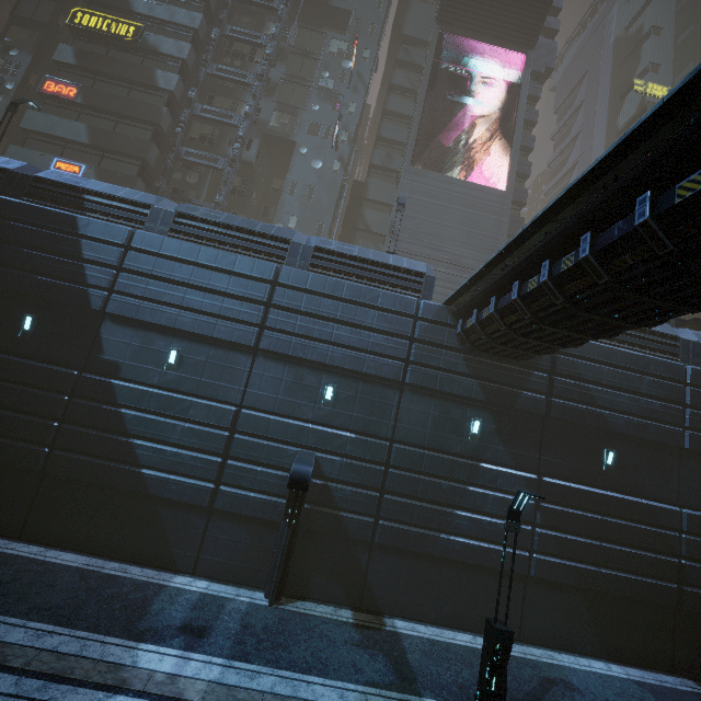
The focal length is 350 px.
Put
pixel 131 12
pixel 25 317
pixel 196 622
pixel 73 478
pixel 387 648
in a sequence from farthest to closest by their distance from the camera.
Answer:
1. pixel 131 12
2. pixel 25 317
3. pixel 73 478
4. pixel 387 648
5. pixel 196 622

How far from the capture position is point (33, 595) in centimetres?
948

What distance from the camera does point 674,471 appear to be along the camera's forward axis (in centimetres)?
1447

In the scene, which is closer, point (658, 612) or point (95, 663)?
point (95, 663)

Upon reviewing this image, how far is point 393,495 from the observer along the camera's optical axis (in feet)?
43.7

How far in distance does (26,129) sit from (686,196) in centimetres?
3667

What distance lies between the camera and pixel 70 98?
25375 mm

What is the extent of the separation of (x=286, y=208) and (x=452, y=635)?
28.4m

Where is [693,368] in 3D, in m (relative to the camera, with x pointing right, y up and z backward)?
(14.86, -0.78, -15.17)

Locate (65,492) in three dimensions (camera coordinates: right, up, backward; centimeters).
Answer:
(-1008, -501, -1238)

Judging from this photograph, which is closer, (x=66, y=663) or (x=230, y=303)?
(x=66, y=663)

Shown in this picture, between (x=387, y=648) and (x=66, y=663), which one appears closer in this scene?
(x=66, y=663)

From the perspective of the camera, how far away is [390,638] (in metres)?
11.3

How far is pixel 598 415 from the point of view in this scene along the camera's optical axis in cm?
1440

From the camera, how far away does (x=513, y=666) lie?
36.9 feet

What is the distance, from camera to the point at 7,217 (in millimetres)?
13820

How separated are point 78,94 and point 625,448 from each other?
40023 millimetres

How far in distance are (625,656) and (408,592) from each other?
8528 mm

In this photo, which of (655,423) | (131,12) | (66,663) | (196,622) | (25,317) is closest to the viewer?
(66,663)

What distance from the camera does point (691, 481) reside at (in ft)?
47.4

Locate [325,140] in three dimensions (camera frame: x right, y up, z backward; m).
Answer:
(-2.11, 17.97, -30.03)

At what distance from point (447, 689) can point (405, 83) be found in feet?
139

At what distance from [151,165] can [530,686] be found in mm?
34541
